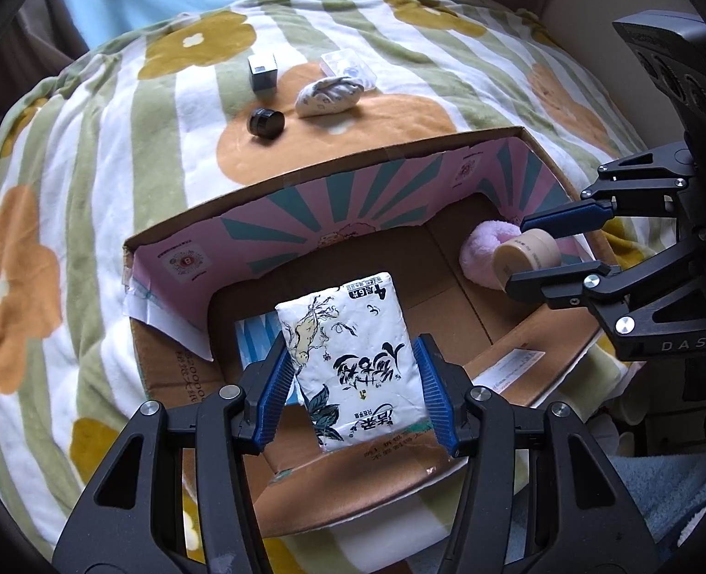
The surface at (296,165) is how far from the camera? Roughly 261 millimetres.
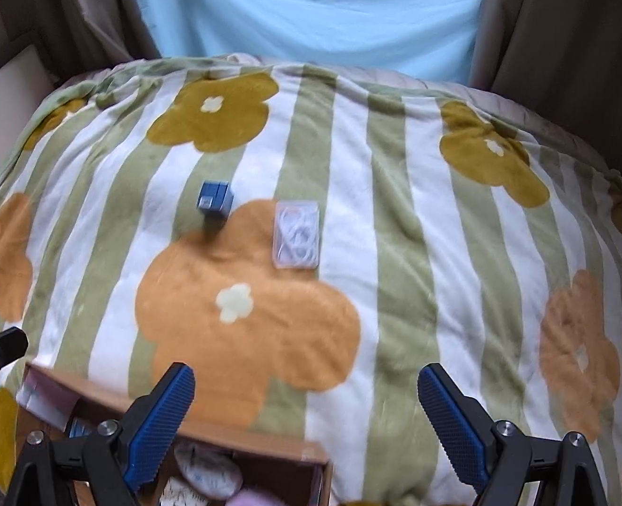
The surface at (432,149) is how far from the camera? Roughly 462 millimetres.
